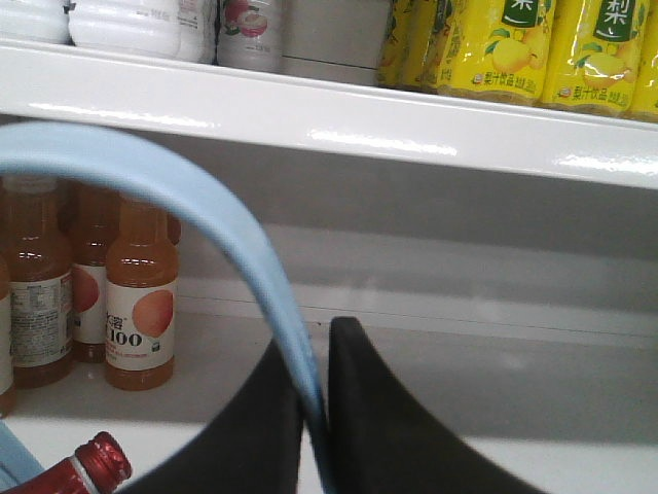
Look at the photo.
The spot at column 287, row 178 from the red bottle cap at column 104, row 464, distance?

Approx. 35.5 cm.

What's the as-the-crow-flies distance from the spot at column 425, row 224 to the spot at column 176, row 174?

Approx. 53.4 cm.

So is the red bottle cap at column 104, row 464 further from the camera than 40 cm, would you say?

No.

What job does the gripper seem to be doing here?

It seems to be stocking or picking drinks at a store shelf.

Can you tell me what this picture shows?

A close view of white shelves with glass-like bottles of an orange-brown drink on the left, yellow fruit drink packages above, a large empty space on the shelf, and a blurry light blue curved strip and dark gripper parts in front.

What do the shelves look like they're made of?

They look like white painted metal.

